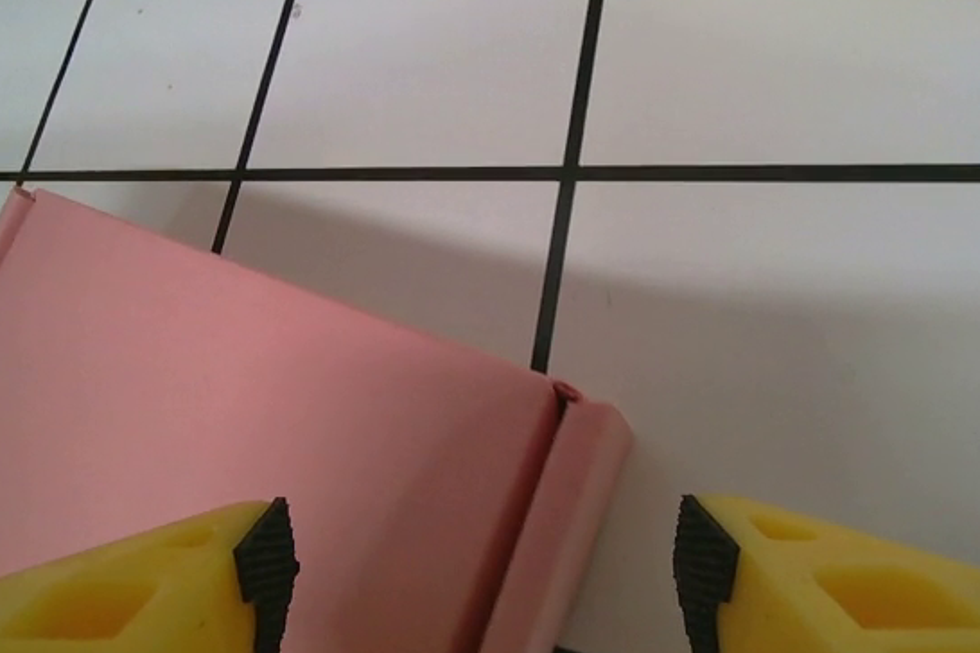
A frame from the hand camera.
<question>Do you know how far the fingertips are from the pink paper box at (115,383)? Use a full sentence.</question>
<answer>The distance from the fingertips to the pink paper box at (115,383) is 11.7 centimetres.</answer>
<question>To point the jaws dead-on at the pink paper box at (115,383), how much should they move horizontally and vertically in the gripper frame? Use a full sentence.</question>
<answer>To line the gripper up with the pink paper box at (115,383) in its own frame, it should move 8.8 centimetres to the left and 2.7 centimetres down.</answer>
